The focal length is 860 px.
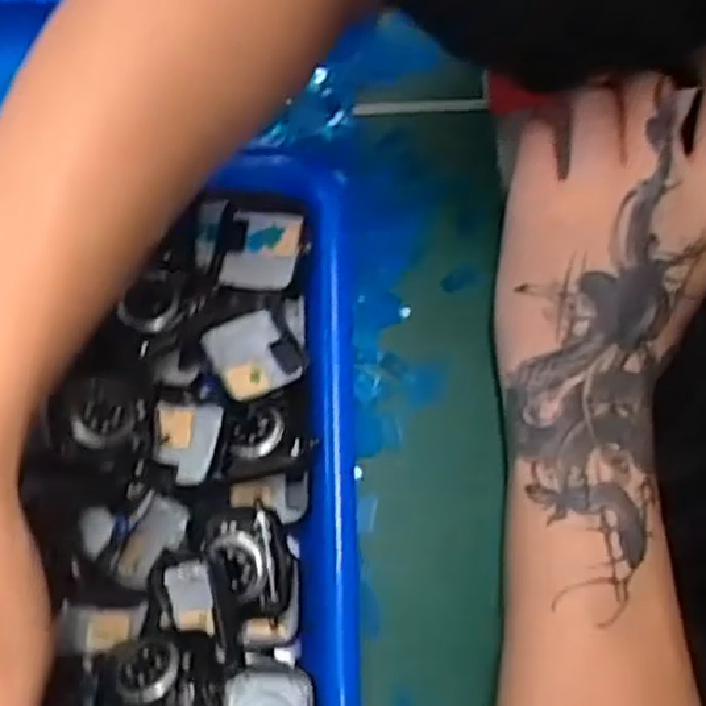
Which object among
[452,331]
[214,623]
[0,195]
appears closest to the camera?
[0,195]

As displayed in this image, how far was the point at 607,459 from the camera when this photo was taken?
0.316 metres

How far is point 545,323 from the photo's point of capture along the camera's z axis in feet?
1.099

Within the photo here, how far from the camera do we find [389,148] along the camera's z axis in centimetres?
40.4

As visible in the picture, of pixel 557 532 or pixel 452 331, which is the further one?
pixel 452 331

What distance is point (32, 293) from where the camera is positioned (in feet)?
0.823

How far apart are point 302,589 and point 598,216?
6.95 inches

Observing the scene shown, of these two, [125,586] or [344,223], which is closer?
[125,586]

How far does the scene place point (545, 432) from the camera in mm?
319

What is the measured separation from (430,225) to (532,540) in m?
0.151

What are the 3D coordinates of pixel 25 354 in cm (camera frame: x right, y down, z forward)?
(-9.6, 0.0, 24.8)

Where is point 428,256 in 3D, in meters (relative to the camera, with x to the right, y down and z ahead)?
(0.032, -0.042, 0.389)

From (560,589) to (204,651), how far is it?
0.125 meters

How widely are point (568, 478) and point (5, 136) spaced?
219mm

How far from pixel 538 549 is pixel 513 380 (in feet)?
0.223

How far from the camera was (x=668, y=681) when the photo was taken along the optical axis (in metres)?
0.278

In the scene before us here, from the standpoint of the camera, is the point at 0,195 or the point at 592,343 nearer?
the point at 0,195

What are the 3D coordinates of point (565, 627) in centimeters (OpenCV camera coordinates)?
(7.1, 9.2, 29.0)

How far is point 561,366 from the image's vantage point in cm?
33.2

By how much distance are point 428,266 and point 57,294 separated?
0.181 m

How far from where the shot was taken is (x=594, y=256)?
1.079ft

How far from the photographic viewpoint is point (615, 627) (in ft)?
0.938

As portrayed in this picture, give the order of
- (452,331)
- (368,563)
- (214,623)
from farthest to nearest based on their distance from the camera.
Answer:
(452,331)
(368,563)
(214,623)
